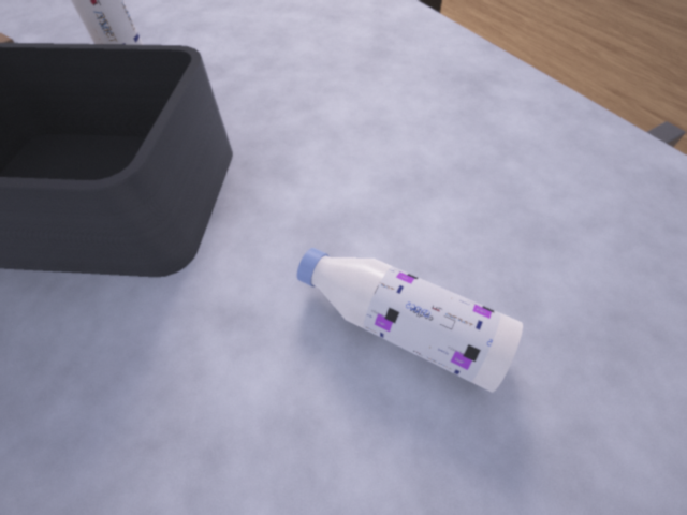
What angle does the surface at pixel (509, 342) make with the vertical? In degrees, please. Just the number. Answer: 83
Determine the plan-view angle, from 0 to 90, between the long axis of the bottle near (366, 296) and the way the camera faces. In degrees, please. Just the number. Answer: 59
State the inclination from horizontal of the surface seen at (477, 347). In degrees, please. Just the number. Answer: 32
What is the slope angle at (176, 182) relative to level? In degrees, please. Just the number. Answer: 90
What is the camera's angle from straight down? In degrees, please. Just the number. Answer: 35
